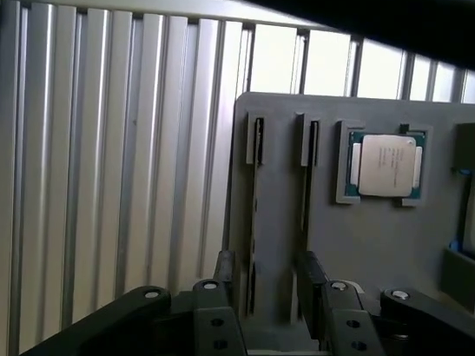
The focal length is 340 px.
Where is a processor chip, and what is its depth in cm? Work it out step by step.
Location: (386, 163)
Endpoints: (387, 196), (390, 135)
Size in the image = √((390 - 387)² + (196 - 135)²) = 61 px
Physical size ≈ 4.3 cm
Distance = focal length · physical size / size in the image = 340 · 4.3 / 61 = 24.0 cm
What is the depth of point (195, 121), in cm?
25.4
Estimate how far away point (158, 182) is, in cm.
25.7
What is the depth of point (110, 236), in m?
0.259
